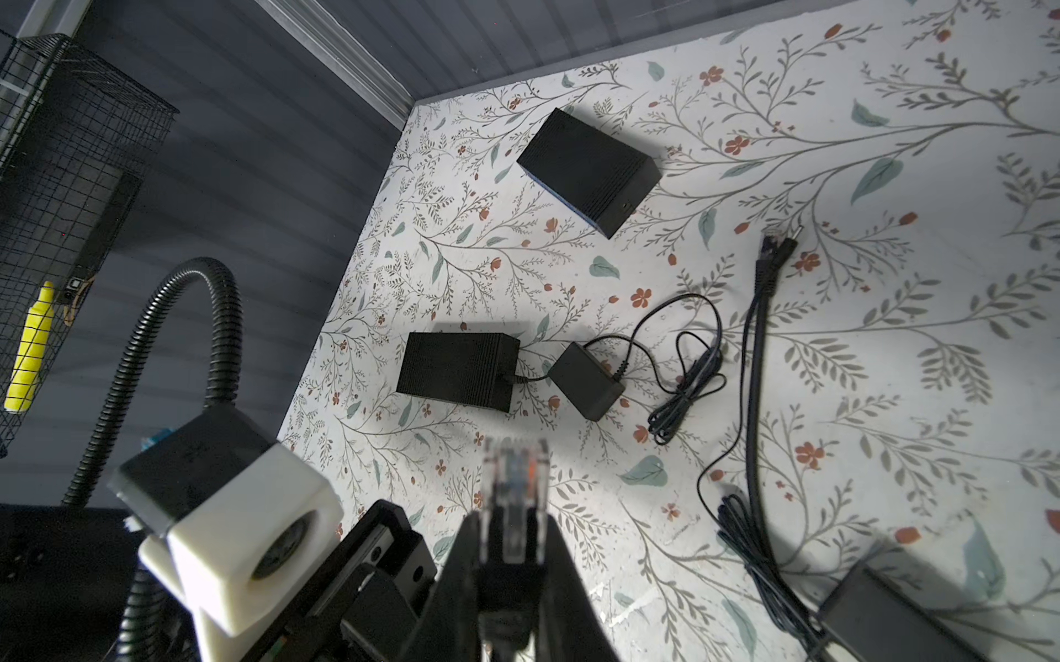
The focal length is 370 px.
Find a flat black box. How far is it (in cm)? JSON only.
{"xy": [588, 166], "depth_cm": 34.1}
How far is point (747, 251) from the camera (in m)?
0.266
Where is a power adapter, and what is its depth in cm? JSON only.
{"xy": [586, 381], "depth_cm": 28.4}
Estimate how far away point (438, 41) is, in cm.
53.9
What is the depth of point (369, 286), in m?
0.568
